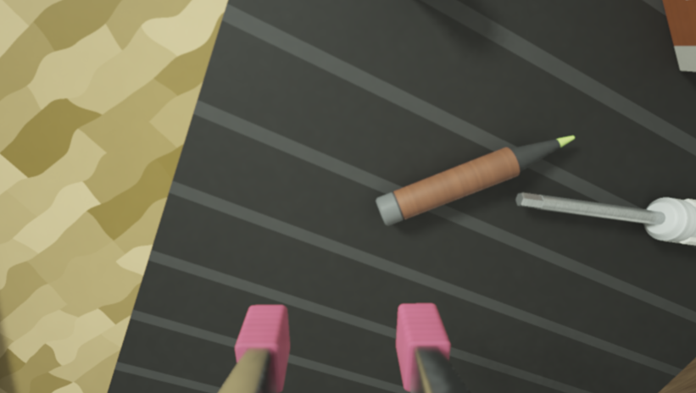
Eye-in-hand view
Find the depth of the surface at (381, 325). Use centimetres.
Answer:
about 21 cm
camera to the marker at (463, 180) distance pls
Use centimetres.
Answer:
about 16 cm
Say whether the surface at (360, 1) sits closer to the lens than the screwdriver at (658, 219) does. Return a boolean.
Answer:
true
